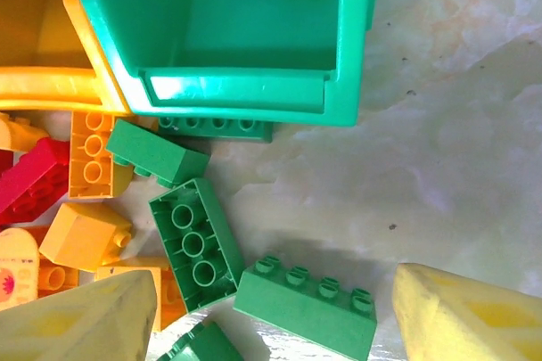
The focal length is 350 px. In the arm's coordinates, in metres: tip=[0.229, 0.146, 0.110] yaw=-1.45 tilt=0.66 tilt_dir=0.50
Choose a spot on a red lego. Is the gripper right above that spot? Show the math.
Red lego: at (28, 189)
Where the gripper would land: (324, 244)
Offset right in the picture ≈ -0.176 m
Offset up in the picture ≈ 0.034 m
Picture right, in the arm's axes = (cos(yaw), sin(yaw)) = (cos(-1.45), sin(-1.45)) = (0.121, -0.993)
Picture up, in the arm's axes = (-sin(yaw), cos(yaw)) = (0.993, 0.121)
Move = offset right × picture right + offset up × picture up = -0.176 × (0.121, -0.993) + 0.034 × (0.993, 0.121) = (0.012, 0.179) m
Goal = tip + move = (0.229, 0.146) + (0.012, 0.179) = (0.241, 0.325) m
Length of the move = √(0.012² + 0.179²) = 0.179 m
Lined up (within 0.02 m)? 0.179 ≥ 0.02, so no
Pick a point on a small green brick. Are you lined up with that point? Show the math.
Small green brick: at (178, 127)
Where the gripper would land: (324, 244)
Offset right in the picture ≈ -0.077 m
Offset up in the picture ≈ 0.067 m
Picture right, in the arm's axes = (cos(yaw), sin(yaw)) = (cos(-1.45), sin(-1.45)) = (0.121, -0.993)
Picture up, in the arm's axes = (-sin(yaw), cos(yaw)) = (0.993, 0.121)
Move = offset right × picture right + offset up × picture up = -0.077 × (0.121, -0.993) + 0.067 × (0.993, 0.121) = (0.057, 0.085) m
Goal = tip + move = (0.229, 0.146) + (0.057, 0.085) = (0.286, 0.231) m
Length of the move = √(0.057² + 0.085²) = 0.102 m
Lined up (within 0.02 m)? 0.102 ≥ 0.02, so no
